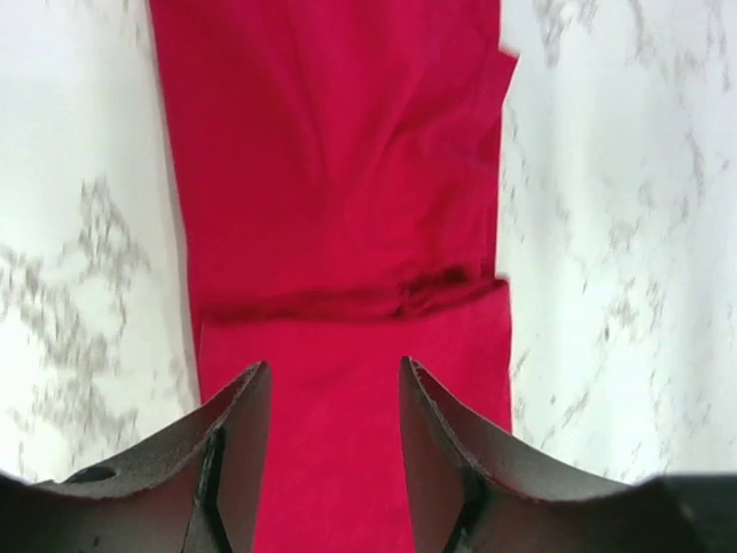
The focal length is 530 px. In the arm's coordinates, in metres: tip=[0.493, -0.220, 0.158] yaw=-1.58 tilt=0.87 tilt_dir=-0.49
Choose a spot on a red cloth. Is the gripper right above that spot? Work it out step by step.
Red cloth: at (332, 106)
Where the gripper would land: (206, 311)
Offset right in the image ~ 0.064 m
Offset up in the image ~ 0.104 m
Image right, in the arm's axes = (cos(yaw), sin(yaw)) = (cos(-1.58), sin(-1.58)) = (-0.009, -1.000)
Image up, in the arm's axes = (-sin(yaw), cos(yaw)) = (1.000, -0.009)
Move = offset right * image right + offset up * image up = 0.064 * (-0.009, -1.000) + 0.104 * (1.000, -0.009) = (0.103, -0.065) m
Target = tip + move = (0.493, -0.220) + (0.103, -0.065) = (0.596, -0.285) m
Length of the move = sqrt(0.103**2 + (-0.065)**2) = 0.122 m
Lined up (within 0.02 m)? 0.122 >= 0.02, so no
